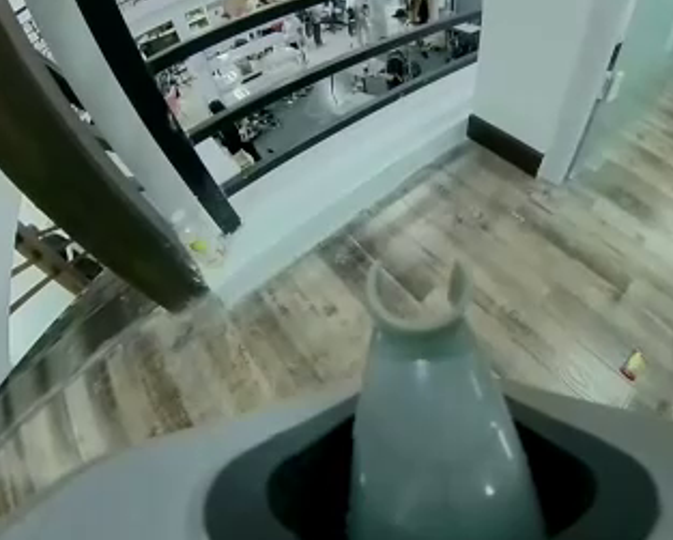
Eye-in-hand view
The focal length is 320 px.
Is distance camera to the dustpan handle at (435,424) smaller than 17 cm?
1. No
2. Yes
2
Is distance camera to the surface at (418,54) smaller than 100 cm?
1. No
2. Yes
1
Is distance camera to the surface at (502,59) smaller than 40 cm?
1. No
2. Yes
1
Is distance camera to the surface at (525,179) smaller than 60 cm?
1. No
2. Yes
1
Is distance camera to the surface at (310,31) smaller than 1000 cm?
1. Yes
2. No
1
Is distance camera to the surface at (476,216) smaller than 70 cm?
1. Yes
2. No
2
